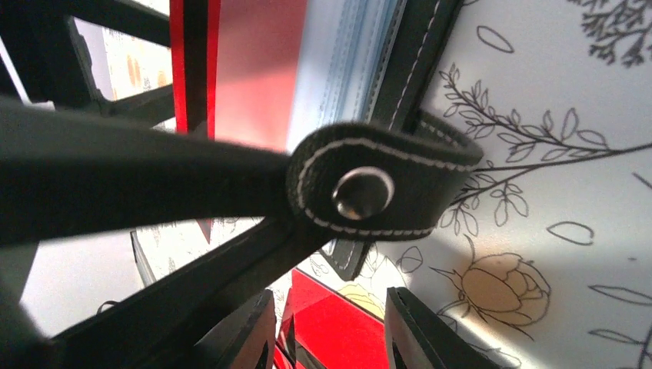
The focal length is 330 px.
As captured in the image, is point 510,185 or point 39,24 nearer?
point 510,185

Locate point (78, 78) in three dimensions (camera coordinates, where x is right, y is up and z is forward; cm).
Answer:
(-9.0, 3.9, 11.8)

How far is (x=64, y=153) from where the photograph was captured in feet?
0.118

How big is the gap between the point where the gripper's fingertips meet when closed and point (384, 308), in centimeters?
1.8

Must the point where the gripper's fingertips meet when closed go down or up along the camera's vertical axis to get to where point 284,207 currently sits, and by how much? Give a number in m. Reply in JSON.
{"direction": "up", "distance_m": 0.030}

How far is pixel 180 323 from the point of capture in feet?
0.193

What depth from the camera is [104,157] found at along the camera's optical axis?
3.9 centimetres

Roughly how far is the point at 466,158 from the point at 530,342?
0.137 feet

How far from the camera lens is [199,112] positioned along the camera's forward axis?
0.117 meters

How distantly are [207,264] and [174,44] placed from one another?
2.99 inches

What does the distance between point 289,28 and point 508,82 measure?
0.194ft

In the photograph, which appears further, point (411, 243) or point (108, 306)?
point (108, 306)

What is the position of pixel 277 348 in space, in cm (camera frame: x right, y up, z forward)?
(-2.7, -8.5, 17.4)

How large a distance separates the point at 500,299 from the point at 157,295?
0.071 metres

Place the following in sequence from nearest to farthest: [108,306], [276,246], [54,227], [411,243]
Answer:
[54,227], [276,246], [411,243], [108,306]

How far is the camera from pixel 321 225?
61mm

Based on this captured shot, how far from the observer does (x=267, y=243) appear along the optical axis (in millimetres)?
66

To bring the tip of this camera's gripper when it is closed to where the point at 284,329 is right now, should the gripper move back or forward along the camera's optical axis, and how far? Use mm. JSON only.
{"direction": "forward", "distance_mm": 68}

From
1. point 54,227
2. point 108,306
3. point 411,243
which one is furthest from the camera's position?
point 108,306

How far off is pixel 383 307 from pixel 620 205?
2.68 inches

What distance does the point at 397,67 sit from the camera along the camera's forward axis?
7.5cm

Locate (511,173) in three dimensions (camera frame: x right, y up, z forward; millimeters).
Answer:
(37, 3, 66)

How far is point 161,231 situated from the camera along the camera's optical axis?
0.408 metres

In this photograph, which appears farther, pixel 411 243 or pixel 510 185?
pixel 411 243

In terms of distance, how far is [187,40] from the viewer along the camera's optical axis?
0.335 feet

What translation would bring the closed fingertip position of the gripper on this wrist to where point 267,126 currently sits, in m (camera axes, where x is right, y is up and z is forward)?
(-0.022, 0.054, 0.016)
